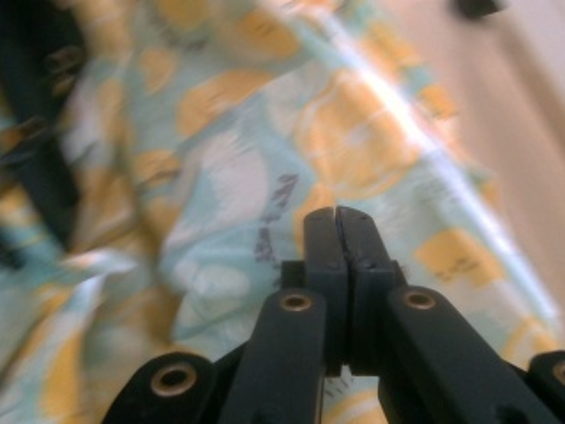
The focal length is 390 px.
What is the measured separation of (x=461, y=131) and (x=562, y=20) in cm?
7.8

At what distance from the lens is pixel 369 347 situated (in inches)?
3.11

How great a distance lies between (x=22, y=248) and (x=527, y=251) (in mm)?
243

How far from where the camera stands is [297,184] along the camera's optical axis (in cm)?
11.2

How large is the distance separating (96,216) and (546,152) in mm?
263

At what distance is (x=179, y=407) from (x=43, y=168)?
0.334 ft

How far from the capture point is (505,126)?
9.84 inches

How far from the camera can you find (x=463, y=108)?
0.255 metres

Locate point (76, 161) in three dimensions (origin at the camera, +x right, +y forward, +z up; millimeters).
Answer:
(-71, 136, 17)

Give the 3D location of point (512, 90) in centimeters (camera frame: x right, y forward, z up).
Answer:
(16.3, 26.2, 8.5)

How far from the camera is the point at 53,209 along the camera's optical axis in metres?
0.127

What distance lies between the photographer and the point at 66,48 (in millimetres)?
121

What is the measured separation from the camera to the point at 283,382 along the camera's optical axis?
5.2 cm

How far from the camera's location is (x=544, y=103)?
25.8 centimetres

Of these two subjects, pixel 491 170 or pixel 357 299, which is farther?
pixel 491 170

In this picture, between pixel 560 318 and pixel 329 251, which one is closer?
pixel 329 251

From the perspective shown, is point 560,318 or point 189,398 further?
point 560,318
